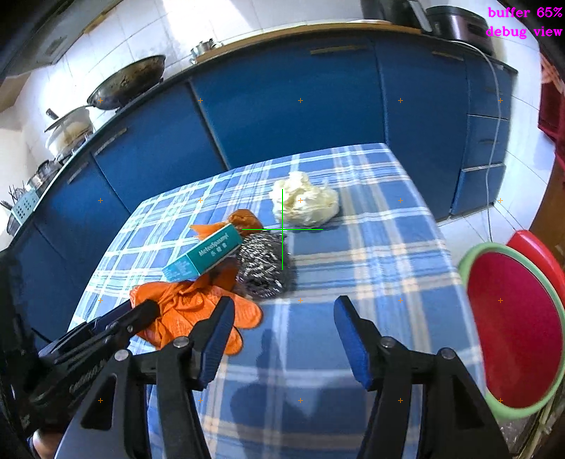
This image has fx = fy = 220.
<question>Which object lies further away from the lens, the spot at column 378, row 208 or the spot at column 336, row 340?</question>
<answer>the spot at column 378, row 208</answer>
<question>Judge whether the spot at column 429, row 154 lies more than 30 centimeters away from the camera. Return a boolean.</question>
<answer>true</answer>
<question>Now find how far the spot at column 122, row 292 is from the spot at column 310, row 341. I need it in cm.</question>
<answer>27.1 centimeters</answer>
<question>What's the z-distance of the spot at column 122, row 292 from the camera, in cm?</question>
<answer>24.4 centimeters</answer>
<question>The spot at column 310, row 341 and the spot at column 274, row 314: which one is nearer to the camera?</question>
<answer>the spot at column 310, row 341</answer>
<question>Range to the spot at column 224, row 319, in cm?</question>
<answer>10.1 centimeters</answer>
